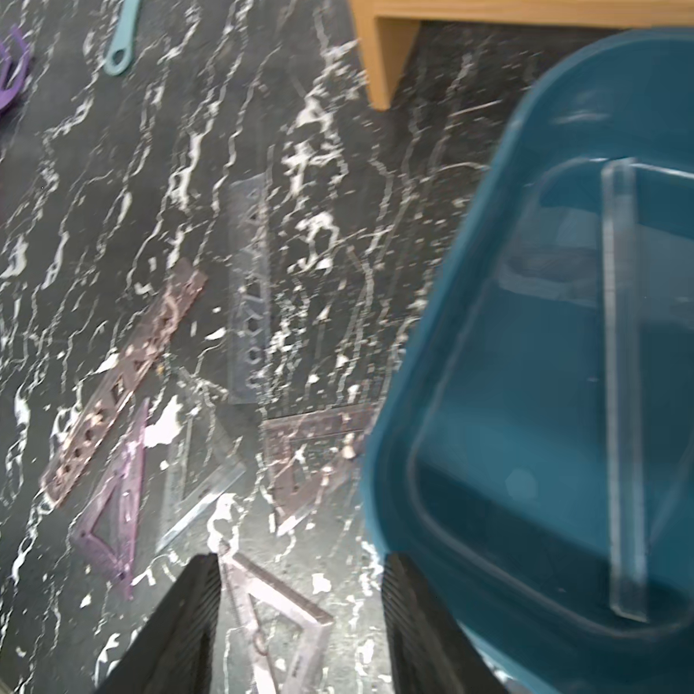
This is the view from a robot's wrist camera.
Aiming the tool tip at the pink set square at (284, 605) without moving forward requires 1 centimetre left and 15 centimetres down.
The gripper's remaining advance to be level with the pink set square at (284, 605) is 9 centimetres.
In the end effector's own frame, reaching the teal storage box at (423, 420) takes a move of 7 centimetres right, 4 centimetres down and 12 centimetres forward.
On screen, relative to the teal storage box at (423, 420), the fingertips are lower.
